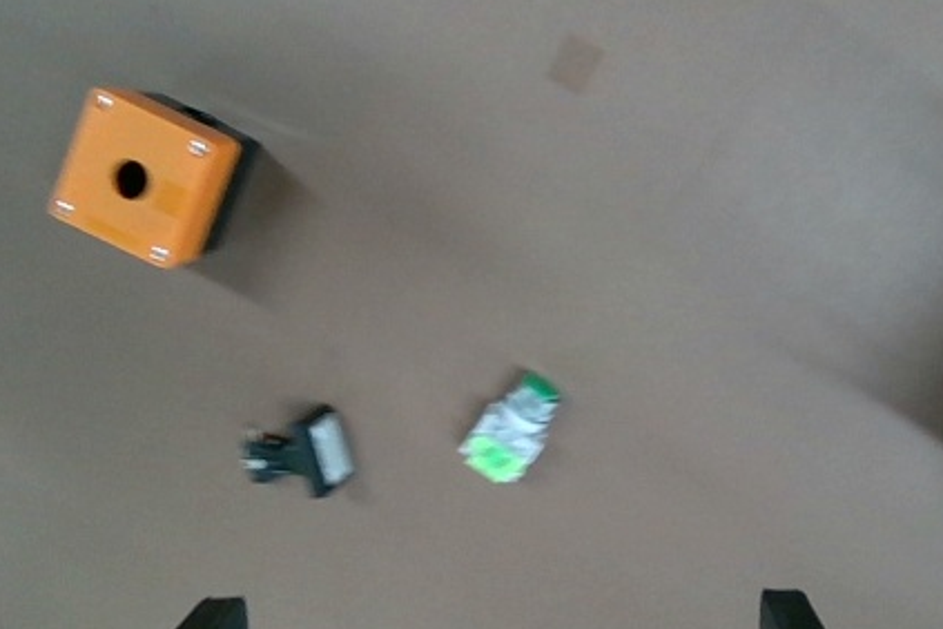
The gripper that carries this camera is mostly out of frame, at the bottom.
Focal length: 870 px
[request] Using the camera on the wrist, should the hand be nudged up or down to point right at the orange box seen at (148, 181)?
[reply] Up.
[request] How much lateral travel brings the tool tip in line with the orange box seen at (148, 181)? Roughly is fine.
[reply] 22 cm to the left.
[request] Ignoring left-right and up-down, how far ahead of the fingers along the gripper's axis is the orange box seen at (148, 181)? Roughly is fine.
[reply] 32 cm.
